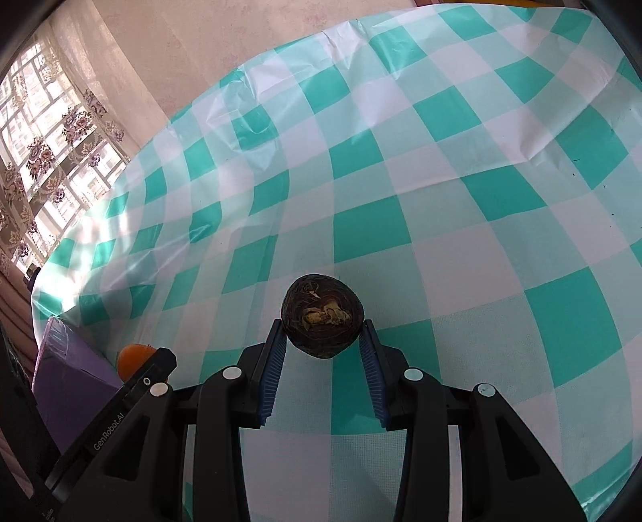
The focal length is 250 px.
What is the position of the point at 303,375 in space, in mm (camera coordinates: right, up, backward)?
(-11, -63, -132)

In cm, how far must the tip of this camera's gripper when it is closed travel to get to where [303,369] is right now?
2.7

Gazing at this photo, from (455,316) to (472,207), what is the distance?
86mm

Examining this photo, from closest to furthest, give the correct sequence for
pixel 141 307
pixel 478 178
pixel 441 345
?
pixel 441 345
pixel 478 178
pixel 141 307

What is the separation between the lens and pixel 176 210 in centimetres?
34.1

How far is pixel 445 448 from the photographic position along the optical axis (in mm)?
44

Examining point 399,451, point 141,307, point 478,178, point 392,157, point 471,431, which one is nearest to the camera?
point 471,431

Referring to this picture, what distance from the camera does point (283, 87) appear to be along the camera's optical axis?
26.3 centimetres

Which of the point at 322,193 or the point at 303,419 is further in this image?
the point at 322,193

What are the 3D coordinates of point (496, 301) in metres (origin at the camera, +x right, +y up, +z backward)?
(0.092, -0.019, -0.107)

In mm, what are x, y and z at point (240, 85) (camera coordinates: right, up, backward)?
(-114, 249, -261)

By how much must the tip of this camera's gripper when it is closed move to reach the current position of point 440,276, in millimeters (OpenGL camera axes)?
(67, 30, -3)

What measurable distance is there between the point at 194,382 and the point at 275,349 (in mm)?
120

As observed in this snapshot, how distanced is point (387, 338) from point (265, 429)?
0.088 metres

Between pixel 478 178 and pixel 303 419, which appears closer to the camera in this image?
pixel 303 419

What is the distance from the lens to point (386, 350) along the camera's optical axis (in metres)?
0.094

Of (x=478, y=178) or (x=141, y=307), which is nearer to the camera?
(x=478, y=178)

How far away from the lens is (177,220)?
13.20 inches

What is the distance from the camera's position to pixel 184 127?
0.300m

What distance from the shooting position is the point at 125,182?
1.200 ft

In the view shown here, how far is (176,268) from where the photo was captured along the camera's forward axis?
0.299 m

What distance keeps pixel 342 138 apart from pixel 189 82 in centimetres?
82.5

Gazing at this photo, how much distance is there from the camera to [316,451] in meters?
0.100

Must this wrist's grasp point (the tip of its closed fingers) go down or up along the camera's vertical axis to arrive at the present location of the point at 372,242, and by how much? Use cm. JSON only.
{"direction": "up", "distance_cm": 5.3}

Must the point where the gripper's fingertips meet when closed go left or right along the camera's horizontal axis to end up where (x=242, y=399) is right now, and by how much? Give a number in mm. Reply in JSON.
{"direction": "left", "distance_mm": 27}

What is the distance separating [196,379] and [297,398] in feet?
0.319

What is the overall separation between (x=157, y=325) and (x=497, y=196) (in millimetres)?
360
